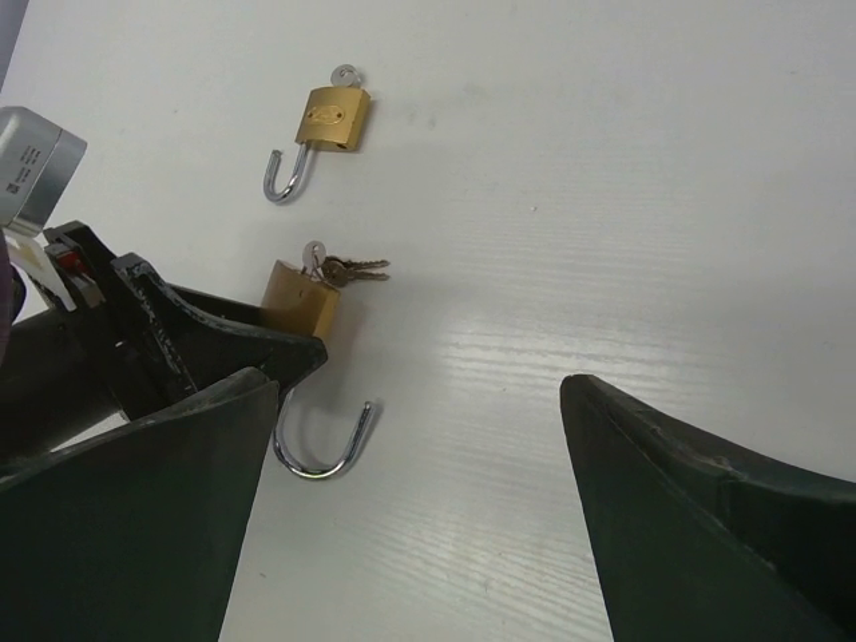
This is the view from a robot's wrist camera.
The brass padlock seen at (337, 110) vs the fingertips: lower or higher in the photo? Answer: higher
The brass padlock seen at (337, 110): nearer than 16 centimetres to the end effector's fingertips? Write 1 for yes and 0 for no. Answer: 0
